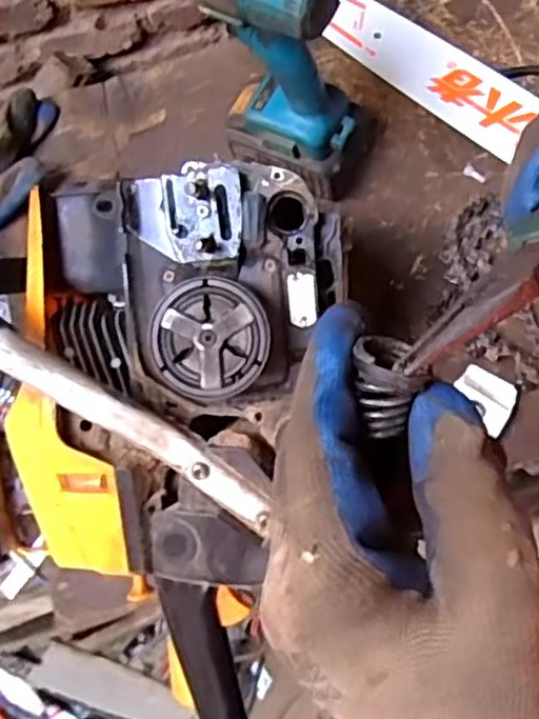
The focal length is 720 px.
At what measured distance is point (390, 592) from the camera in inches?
7.91

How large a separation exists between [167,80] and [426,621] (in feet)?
2.06

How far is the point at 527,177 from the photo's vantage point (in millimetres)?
257

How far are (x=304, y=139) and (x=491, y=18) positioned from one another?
0.26 m

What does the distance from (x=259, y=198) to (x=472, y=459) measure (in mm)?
265

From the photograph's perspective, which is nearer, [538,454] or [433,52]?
[538,454]

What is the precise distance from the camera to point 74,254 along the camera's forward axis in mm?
458

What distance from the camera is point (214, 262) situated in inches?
17.17

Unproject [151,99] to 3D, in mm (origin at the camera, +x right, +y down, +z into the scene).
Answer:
(-117, -257, 695)

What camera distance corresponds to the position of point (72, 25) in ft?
2.79

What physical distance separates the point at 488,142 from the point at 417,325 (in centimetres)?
18.2

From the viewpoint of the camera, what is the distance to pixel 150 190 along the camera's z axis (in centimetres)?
44.2

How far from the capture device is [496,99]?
0.61 m

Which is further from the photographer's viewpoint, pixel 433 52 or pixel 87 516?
pixel 433 52

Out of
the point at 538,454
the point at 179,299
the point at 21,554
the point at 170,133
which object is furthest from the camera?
the point at 170,133

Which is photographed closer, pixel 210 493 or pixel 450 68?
pixel 210 493

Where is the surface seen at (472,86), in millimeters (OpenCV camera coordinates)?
(185, -249, 618)

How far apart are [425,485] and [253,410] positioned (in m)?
0.24

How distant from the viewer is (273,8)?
16.62 inches

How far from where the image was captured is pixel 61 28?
0.85m

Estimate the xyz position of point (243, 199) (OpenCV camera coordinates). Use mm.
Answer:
(-15, -97, 429)

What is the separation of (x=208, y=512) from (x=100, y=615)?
0.634ft

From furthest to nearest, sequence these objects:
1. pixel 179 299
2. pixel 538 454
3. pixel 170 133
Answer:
1. pixel 170 133
2. pixel 538 454
3. pixel 179 299
